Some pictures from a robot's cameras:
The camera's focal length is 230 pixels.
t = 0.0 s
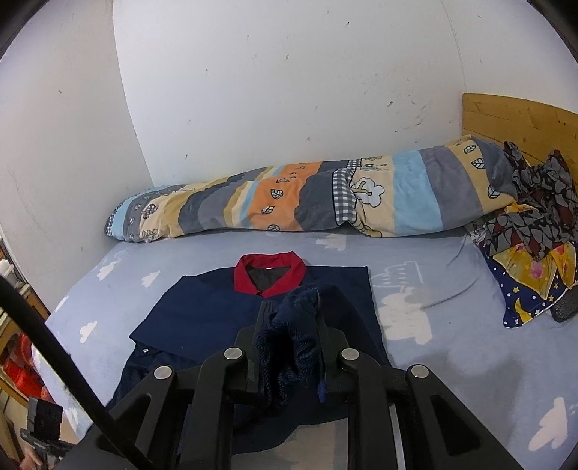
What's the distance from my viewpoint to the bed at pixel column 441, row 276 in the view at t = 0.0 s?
41.9 cm.
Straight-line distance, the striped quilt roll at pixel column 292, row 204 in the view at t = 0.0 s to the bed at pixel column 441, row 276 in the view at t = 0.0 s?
45.4 cm.
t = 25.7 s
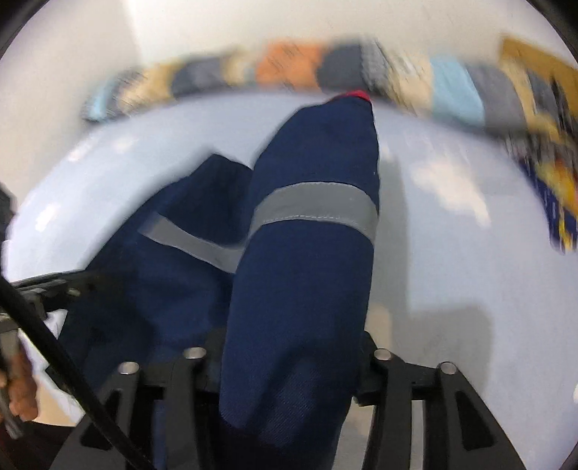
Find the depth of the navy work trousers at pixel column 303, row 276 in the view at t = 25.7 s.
6.9 cm.
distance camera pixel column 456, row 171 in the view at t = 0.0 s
47.6 cm.
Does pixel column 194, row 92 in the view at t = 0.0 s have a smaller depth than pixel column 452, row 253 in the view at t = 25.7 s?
No.
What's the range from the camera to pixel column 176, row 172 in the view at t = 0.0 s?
132.1 cm.
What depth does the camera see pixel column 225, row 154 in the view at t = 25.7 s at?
33.6 cm.
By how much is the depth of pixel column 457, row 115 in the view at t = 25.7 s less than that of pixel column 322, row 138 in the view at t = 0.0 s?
71.0 cm.
